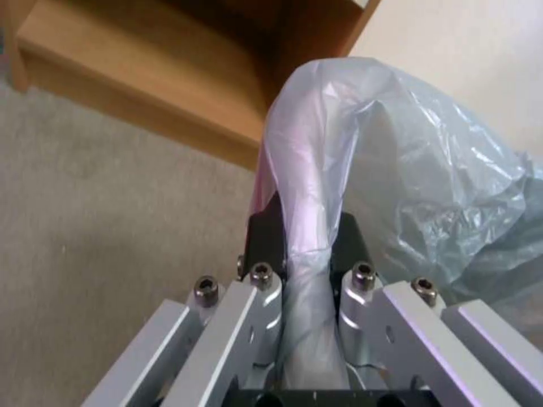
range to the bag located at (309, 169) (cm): 12
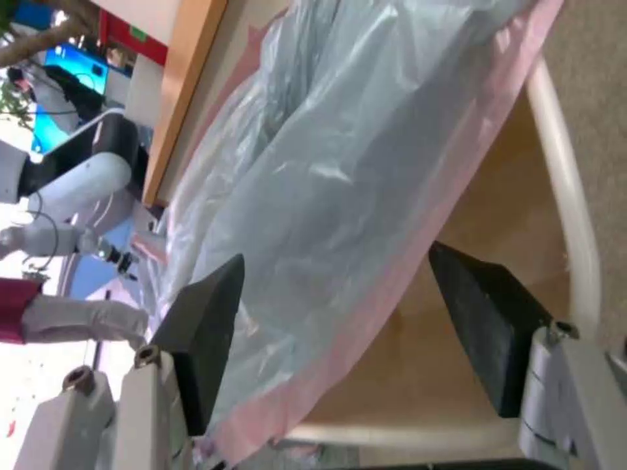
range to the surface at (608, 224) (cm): 39
